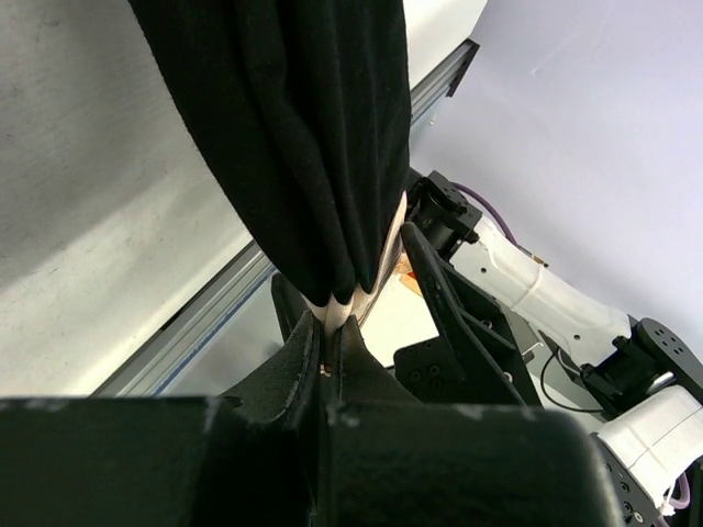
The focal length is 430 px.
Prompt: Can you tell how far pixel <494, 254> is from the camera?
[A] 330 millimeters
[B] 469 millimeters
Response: [B]

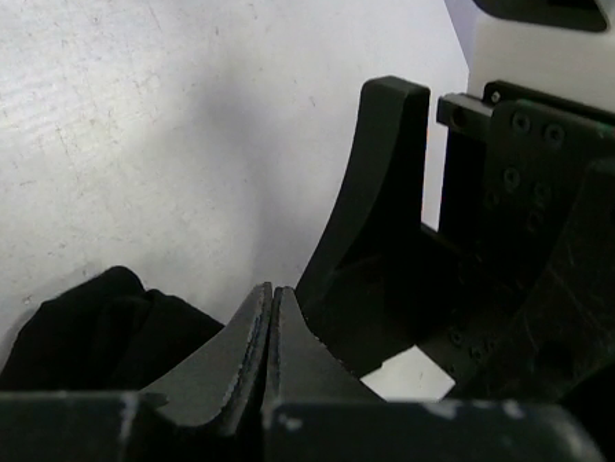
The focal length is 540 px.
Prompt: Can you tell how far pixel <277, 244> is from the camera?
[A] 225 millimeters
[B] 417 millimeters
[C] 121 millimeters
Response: [A]

